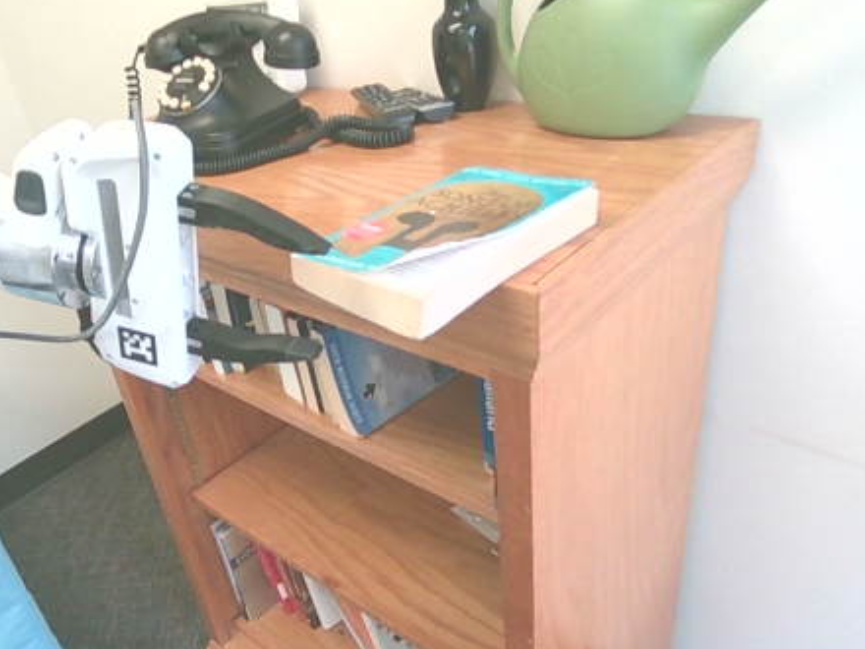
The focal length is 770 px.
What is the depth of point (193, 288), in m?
0.567
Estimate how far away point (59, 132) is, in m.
0.500
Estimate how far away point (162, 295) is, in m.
0.540
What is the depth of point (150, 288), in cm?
53.9
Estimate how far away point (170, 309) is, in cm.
54.7
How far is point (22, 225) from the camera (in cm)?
51.1
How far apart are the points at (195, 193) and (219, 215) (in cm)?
2.1
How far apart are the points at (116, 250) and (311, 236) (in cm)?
13.9
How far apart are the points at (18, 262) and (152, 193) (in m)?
0.112
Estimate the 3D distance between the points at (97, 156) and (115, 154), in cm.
1.2
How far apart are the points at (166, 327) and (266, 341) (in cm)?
7.4
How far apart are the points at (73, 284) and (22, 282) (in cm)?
3.4
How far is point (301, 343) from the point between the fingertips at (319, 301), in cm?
4.1
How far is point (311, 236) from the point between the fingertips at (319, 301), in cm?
5.0
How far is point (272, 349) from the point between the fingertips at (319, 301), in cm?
5.3
